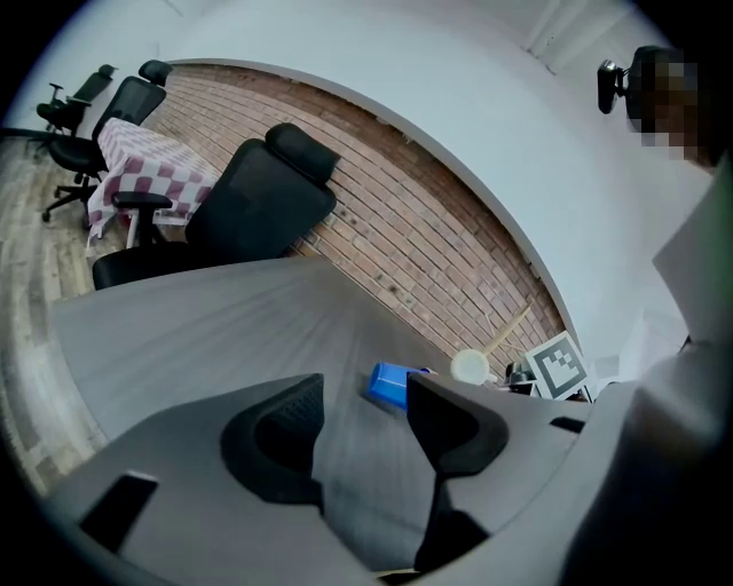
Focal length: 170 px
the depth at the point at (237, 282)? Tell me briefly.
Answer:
25.3 cm.
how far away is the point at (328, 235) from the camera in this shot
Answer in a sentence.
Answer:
It's about 77.2 cm away.
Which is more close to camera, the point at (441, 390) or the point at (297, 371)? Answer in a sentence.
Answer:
The nearer one is the point at (441, 390).
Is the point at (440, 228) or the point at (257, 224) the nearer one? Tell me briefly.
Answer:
Closer: the point at (257, 224)
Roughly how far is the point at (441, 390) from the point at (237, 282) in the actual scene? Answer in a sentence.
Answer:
That's roughly 31.4 cm.
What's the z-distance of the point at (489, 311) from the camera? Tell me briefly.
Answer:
Depth: 80.8 cm.
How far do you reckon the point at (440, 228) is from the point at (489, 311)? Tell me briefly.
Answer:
Best guess: 51.7 cm.
